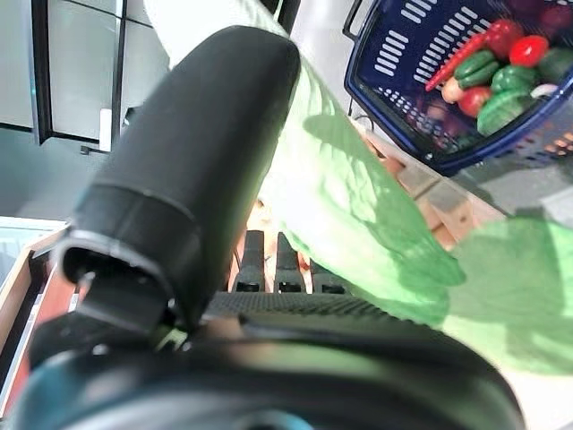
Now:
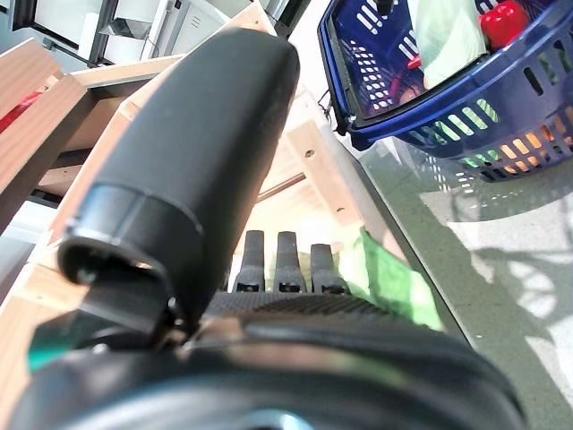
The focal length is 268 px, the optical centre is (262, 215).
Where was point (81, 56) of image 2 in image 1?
[102, 150]
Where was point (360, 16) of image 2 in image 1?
[378, 67]
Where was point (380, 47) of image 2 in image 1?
[401, 83]
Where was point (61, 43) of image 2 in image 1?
[82, 142]
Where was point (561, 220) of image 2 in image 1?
out of view
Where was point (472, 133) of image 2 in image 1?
[529, 145]
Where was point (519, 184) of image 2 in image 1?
[564, 164]
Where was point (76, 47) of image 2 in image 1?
[97, 142]
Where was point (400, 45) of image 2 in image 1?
[415, 75]
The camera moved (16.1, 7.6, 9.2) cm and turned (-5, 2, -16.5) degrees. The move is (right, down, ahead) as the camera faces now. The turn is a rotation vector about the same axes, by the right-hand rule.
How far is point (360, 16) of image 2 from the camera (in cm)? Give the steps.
Same point in image 1: (378, 67)
Lens distortion: small
Without the rotation = (378, 67) rotated by (5, -2, 16.5) degrees = (414, 78)
Disparity in y = 78 − 16 = 62 px
Pixels from centre = 78 − 215 = -137 px
Depth = (focal length × move down − pixels from centre × move ahead) / disparity = (268 × 7.6 − (-137) × 9.2) / 62 = (2036.8 − (-1260.4)) / 62 = 3297.2 / 62 = 53.2 cm
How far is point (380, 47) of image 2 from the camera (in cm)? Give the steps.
Same point in image 1: (401, 83)
Lens distortion: small
Without the rotation = (401, 83) rotated by (5, -2, 16.5) degrees = (430, 102)
Disparity in y = 102 − 47 = 55 px
Pixels from centre = 102 − 215 = -113 px
Depth = (focal length × move down − pixels from centre × move ahead) / disparity = (268 × 7.6 − (-113) × 9.2) / 55 = (2036.8 − (-1039.6)) / 55 = 3076.4 / 55 = 55.9 cm
